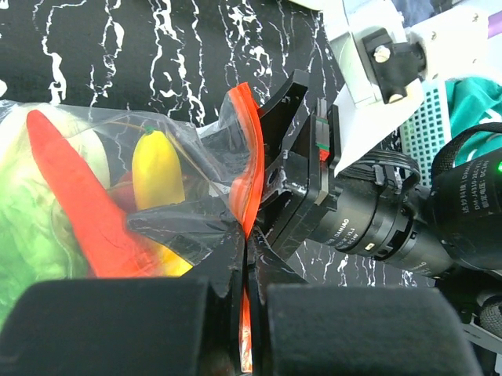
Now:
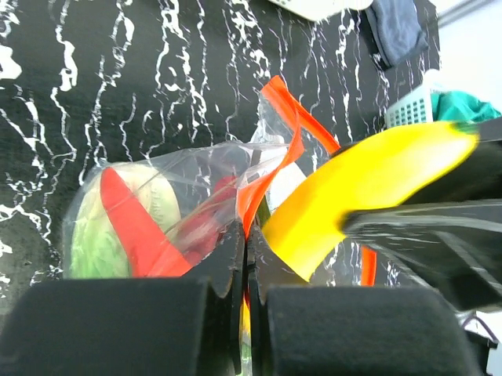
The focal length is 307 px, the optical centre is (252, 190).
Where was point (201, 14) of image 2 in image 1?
[196, 12]
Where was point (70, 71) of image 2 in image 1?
[59, 84]
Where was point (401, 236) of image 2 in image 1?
moved
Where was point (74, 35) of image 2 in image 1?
[61, 45]
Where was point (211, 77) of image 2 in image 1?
[209, 80]
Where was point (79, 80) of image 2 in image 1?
[69, 93]
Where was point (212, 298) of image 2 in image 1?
on the gripper
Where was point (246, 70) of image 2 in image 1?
[246, 68]
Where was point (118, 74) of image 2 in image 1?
[110, 84]
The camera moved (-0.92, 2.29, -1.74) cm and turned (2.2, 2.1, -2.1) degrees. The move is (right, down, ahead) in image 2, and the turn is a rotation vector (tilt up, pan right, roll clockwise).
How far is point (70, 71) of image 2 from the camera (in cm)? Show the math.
In image 1: (59, 84)
Lens distortion: small
Without the rotation = (59, 84) rotated by (-2.2, -2.1, 2.1) degrees = (49, 87)
Shift in x = 49 - 70 = -21 px
Pixels from centre = 49 - 252 = -203 px
Depth = (focal length * move right - pixels from centre * move ahead) / shift = (307 * (-0.92) - (-203) * (-1.74)) / (-21) = (-282.44 - 353.22) / (-21) = -635.66 / (-21) = 30.3 cm
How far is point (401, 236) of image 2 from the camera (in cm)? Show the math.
In image 1: it moved, so can't triangulate
Depth by eye ~ 11.8 cm
